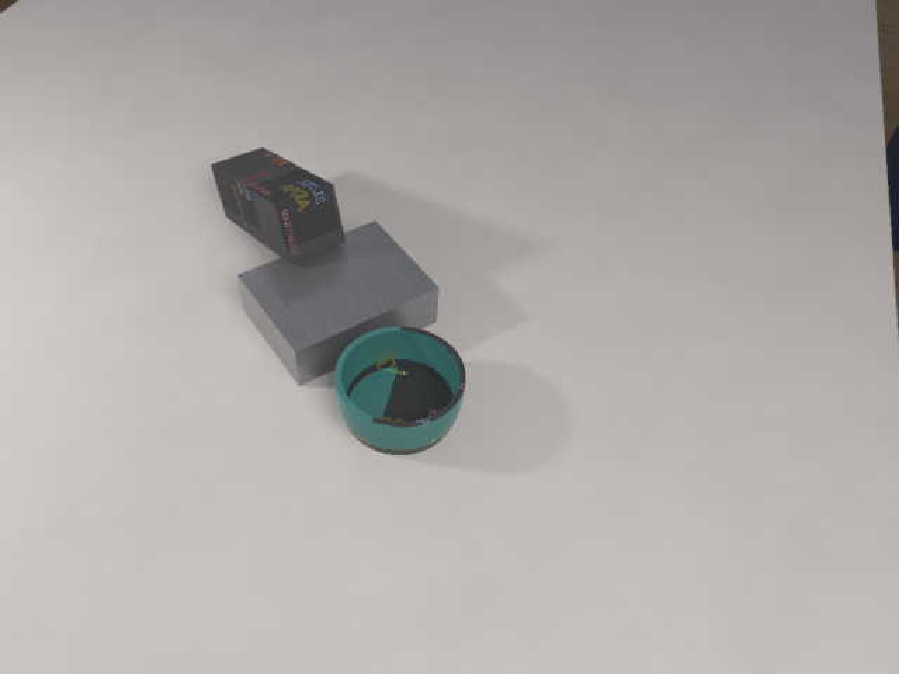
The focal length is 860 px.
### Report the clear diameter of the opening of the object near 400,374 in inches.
about 3.1 inches

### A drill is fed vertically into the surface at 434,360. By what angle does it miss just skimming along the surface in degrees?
about 6 deg

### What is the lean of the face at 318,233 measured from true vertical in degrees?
about 19 deg

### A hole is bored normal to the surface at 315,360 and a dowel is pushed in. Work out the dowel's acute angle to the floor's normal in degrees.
about 90 deg

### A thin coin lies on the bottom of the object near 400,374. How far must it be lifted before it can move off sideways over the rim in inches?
about 1.4 inches

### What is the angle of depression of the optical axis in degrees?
about 48 deg

